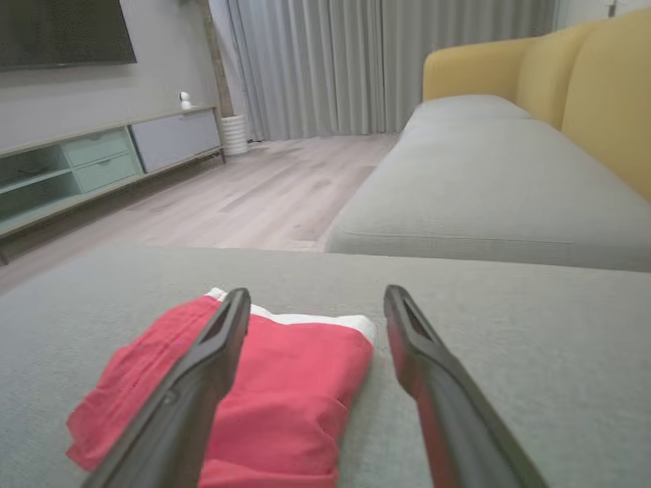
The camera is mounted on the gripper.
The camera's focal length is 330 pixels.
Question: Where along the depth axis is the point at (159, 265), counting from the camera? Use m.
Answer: 0.474

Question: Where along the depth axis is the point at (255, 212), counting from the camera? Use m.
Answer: 1.780

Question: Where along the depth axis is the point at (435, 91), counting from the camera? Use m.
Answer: 2.615

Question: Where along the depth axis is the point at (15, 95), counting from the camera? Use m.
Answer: 1.793

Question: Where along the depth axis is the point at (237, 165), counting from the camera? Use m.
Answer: 3.010

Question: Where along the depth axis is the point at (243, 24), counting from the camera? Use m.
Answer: 3.566

